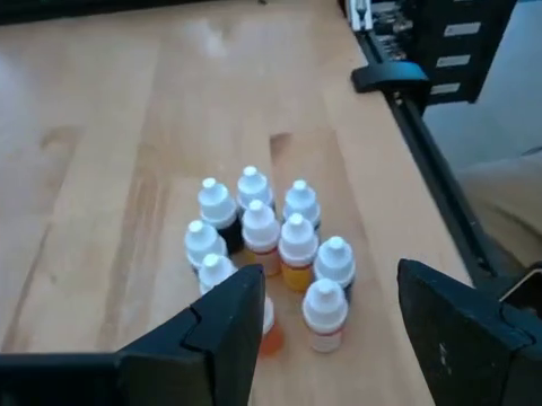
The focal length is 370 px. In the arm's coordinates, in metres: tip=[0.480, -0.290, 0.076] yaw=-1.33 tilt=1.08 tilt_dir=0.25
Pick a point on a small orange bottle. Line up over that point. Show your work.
Small orange bottle: pixel (273, 337)
Going straight down, the gripper lands at: (323, 325)
Gap right in the image ≈ -0.021 m
Gap up in the image ≈ 0.004 m
Image right, in the arm's axes = (cos(yaw), sin(yaw)) = (cos(-1.33), sin(-1.33)) = (0.238, -0.971)
Image up, in the arm's axes = (-sin(yaw), cos(yaw)) = (0.971, 0.238)
Move = gap right * image right + gap up * image up = -0.021 * (0.238, -0.971) + 0.004 * (0.971, 0.238) = (-0.001, 0.021) m
Goal = tip + move = (0.480, -0.290) + (-0.001, 0.021) = (0.479, -0.269) m
Length of the move = sqrt((-0.001)^2 + 0.021^2) = 0.021 m
Already lined up (within 0.02 m)? 0.021 >= 0.02, so no
